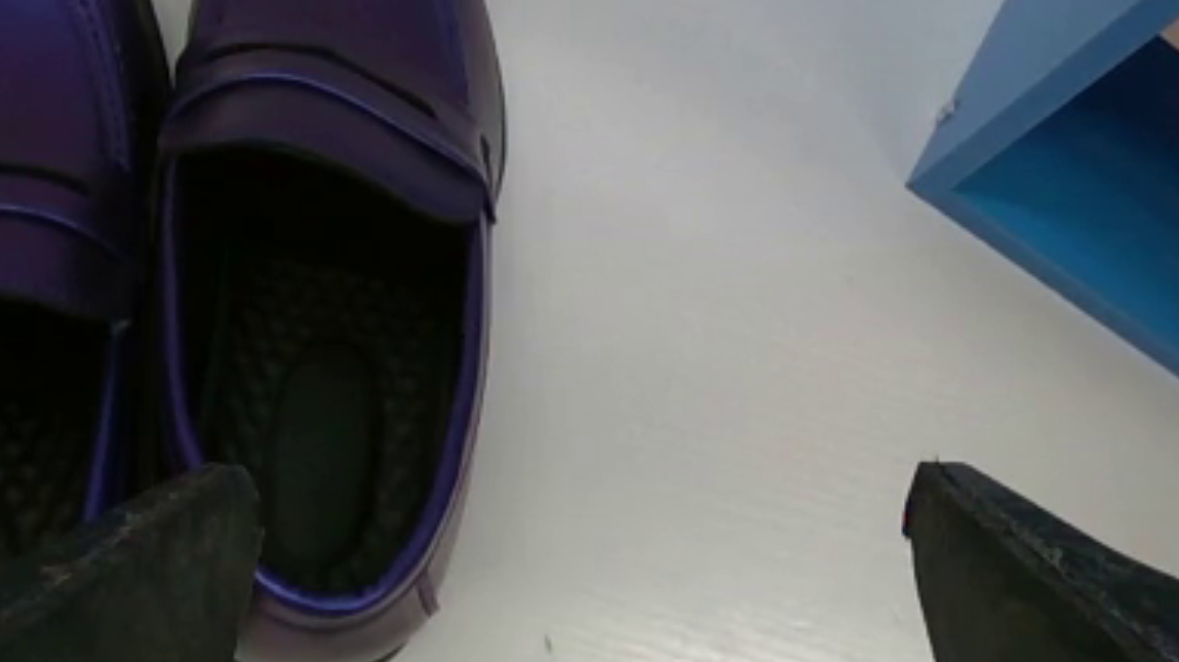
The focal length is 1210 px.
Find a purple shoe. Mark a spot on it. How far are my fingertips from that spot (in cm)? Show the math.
Where the fingertips would meet: at (579, 487), depth ~ 14.9 cm
Purple shoe: at (333, 121), depth ~ 30.7 cm
Forward = object depth - fingertip depth = 30.7 - 14.9 = 15.8 cm
Right of the fingertips ~ -6.9 cm
Down from the fingertips ~ -7.6 cm
Straight-line distance = sqrt(forward**2 + right**2 + down**2) = sqrt(15.8**2 + (-6.9)**2 + (-7.6)**2) = 18.8 cm
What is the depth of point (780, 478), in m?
0.409
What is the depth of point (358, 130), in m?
0.310
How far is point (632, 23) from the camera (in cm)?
43.9
